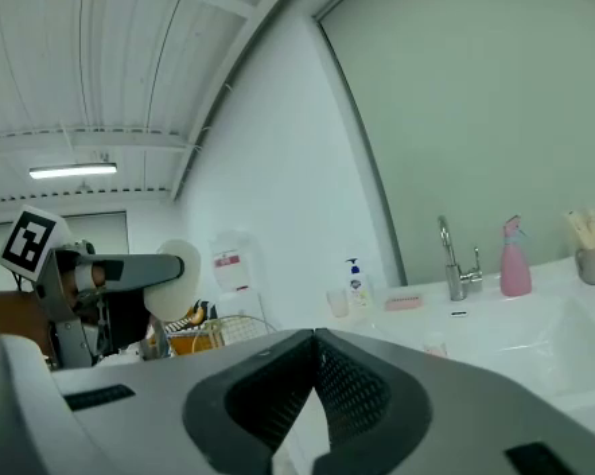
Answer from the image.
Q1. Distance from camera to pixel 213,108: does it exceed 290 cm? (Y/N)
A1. N

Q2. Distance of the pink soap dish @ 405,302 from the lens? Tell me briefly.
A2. Maybe 64 cm.

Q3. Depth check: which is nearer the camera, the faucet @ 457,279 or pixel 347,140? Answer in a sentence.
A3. The faucet @ 457,279 is the nearer one.

